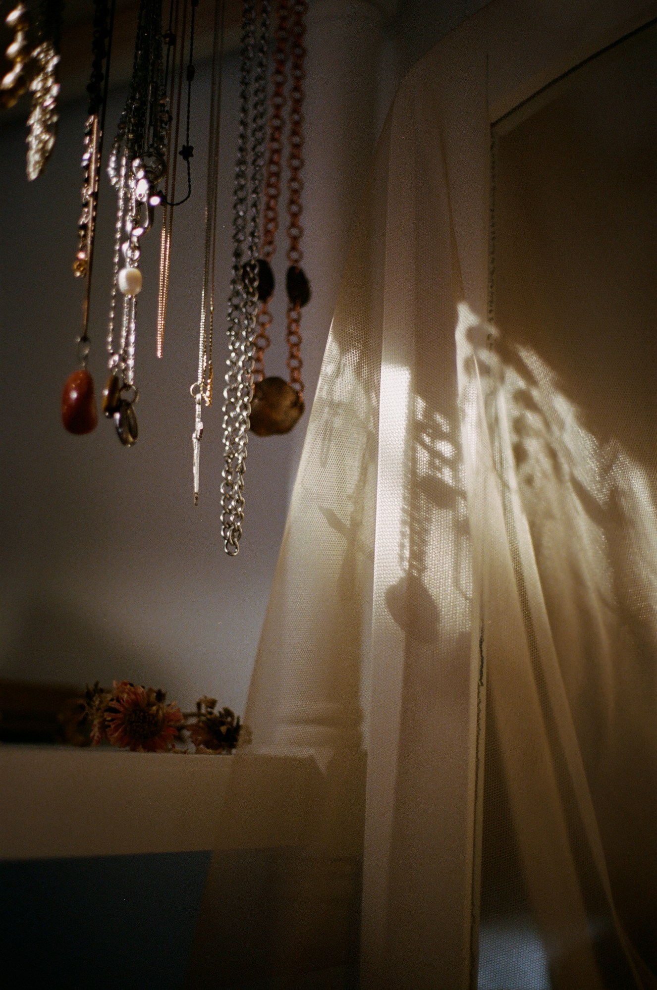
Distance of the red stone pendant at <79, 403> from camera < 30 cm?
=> No
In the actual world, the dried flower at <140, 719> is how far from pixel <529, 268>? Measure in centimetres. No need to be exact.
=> 31 cm
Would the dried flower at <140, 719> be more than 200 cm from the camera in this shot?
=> No
